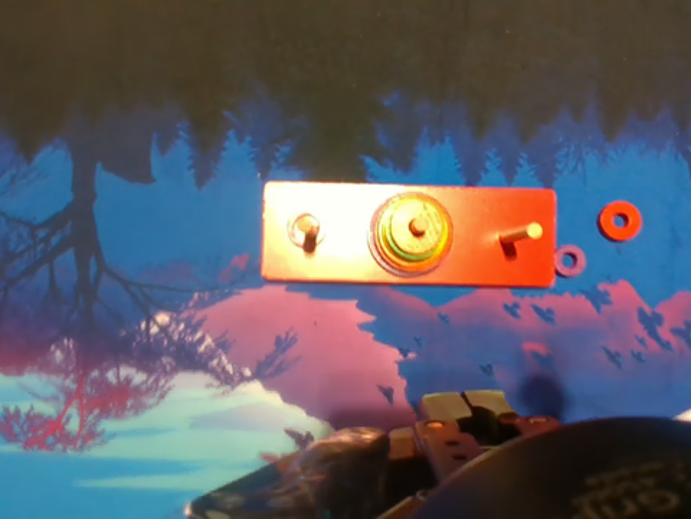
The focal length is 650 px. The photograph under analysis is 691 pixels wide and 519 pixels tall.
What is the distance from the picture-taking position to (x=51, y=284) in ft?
1.319

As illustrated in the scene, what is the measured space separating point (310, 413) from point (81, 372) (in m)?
0.141

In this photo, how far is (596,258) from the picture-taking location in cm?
40.7

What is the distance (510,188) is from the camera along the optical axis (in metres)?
0.409

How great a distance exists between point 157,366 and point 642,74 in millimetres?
354

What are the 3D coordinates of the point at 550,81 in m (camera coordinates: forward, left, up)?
(0.413, -0.130, 0.112)

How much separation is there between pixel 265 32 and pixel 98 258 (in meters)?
0.175

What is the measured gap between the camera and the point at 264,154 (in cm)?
40.8

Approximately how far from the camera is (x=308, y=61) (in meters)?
0.411

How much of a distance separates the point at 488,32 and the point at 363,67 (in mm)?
82

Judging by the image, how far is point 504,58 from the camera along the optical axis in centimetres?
41.3

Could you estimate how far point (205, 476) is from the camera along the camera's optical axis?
39.6cm

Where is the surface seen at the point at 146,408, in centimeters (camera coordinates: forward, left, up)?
(39.8, 12.1, -9.1)

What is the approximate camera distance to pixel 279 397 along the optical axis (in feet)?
1.312

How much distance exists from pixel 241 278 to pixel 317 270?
0.158 ft

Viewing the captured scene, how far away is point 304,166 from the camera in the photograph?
0.408 metres

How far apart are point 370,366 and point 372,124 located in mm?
151

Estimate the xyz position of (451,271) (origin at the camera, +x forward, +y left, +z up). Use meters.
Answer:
(0.397, -0.065, -0.007)
